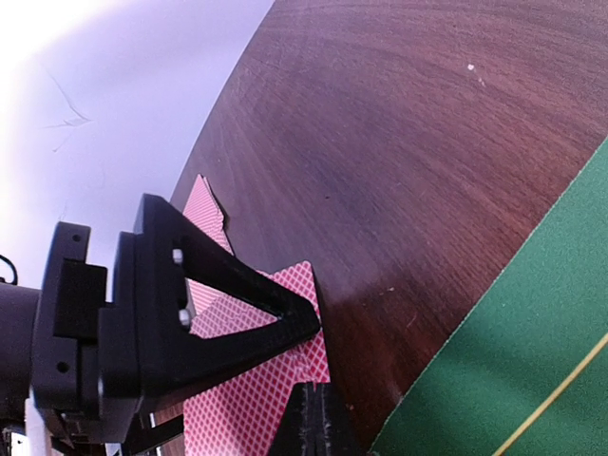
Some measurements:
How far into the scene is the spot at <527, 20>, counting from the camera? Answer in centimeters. 8 cm
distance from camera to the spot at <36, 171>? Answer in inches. 13 in
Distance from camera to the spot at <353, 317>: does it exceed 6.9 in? no
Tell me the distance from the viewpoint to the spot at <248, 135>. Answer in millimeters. 239 mm
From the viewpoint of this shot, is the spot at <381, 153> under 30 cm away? yes
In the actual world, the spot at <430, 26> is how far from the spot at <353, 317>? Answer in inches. 5 in
